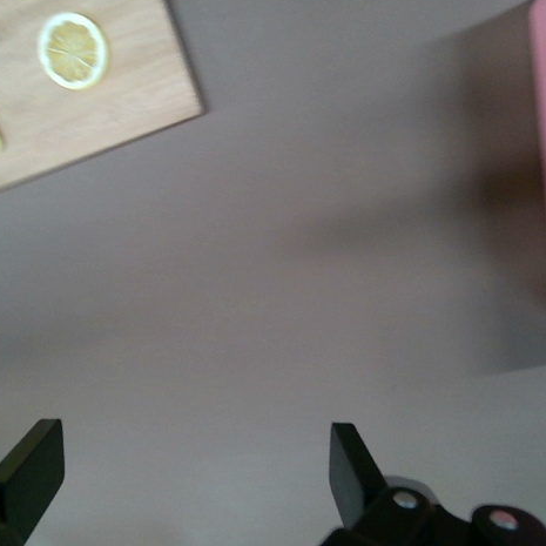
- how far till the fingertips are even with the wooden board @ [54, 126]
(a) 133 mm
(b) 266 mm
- (b)
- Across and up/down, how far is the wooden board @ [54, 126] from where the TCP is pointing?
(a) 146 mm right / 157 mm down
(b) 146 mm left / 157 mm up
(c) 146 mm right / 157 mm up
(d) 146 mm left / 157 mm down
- (b)
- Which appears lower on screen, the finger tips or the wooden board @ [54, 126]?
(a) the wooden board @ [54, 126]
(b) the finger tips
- (b)
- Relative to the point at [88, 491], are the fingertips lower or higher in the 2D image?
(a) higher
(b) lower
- (a)
